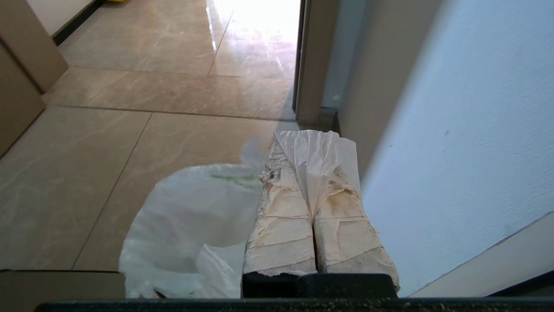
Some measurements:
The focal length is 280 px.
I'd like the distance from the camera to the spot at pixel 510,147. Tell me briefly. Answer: Depth: 24.5 cm.
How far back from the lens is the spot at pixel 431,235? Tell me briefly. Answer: 36.5 cm.
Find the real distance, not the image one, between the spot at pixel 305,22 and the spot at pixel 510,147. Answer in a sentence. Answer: They're about 66.2 cm apart.
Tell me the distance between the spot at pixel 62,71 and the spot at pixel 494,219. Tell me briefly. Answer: About 153.9 cm.
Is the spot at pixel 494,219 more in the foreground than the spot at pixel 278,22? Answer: Yes.
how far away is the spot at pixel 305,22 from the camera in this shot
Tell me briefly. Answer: Depth: 78.1 cm.
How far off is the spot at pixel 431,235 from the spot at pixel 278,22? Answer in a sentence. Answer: It comes to 148.1 cm.
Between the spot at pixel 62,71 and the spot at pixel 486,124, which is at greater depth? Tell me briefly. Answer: The spot at pixel 62,71, I'd say.
